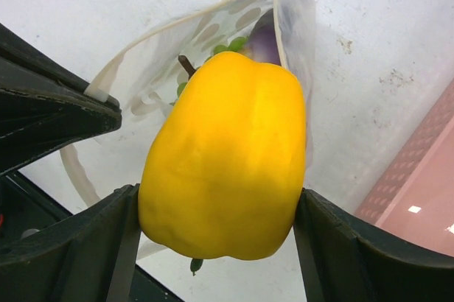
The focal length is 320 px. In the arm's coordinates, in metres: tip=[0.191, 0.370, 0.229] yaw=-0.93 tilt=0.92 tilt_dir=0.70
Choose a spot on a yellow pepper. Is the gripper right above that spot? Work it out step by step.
Yellow pepper: pixel (222, 178)
Spot straight below the gripper: (217, 191)
Error right in the image ≈ 0.005 m
Error up in the image ≈ 0.008 m
Image right, in the arm's axes = (cos(yaw), sin(yaw)) = (cos(-0.93), sin(-0.93)) = (0.598, -0.802)
Image up, in the arm's axes = (-sin(yaw), cos(yaw)) = (0.802, 0.598)
Move = error right * image right + error up * image up = 0.005 * (0.598, -0.802) + 0.008 * (0.802, 0.598) = (0.009, 0.001) m
Goal = tip + move = (0.191, 0.370) + (0.009, 0.001) = (0.200, 0.371) m
Length of the move = sqrt(0.009^2 + 0.001^2) = 0.009 m
Lined up (within 0.02 m)? 0.009 < 0.02, so yes
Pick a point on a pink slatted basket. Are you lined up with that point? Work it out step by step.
Pink slatted basket: pixel (452, 197)
Spot straight below the gripper: (217, 191)
Error right in the image ≈ 0.239 m
Error up in the image ≈ -0.024 m
Image right, in the arm's axes = (cos(yaw), sin(yaw)) = (cos(-0.93), sin(-0.93)) = (0.598, -0.802)
Image up, in the arm's axes = (-sin(yaw), cos(yaw)) = (0.802, 0.598)
Move = error right * image right + error up * image up = 0.239 * (0.598, -0.802) + (-0.024) * (0.802, 0.598) = (0.124, -0.206) m
Goal = tip + move = (0.191, 0.370) + (0.124, -0.206) = (0.315, 0.164) m
Length of the move = sqrt(0.124^2 + (-0.206)^2) = 0.240 m
Lined up (within 0.02 m)? 0.240 >= 0.02, so no
